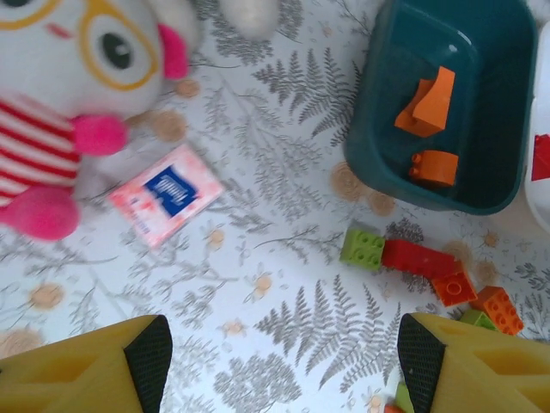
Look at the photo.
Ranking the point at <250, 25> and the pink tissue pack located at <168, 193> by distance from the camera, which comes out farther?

point at <250, 25>

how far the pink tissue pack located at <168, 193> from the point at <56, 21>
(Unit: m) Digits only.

0.125

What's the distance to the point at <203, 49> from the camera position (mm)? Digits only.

309

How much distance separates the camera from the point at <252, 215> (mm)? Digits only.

301

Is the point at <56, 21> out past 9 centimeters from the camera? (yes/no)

Yes.

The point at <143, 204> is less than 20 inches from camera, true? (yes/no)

Yes.

